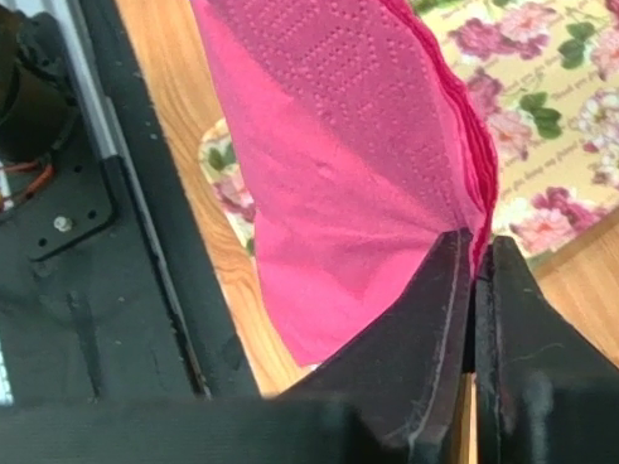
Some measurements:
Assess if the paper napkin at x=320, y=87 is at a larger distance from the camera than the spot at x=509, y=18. No
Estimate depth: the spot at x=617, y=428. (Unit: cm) 3.2cm
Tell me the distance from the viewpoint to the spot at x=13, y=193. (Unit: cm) 64.4cm
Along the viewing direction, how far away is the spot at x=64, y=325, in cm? 60.0cm
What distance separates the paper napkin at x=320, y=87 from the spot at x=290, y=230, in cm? 4.7cm
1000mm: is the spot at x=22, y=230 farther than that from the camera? No
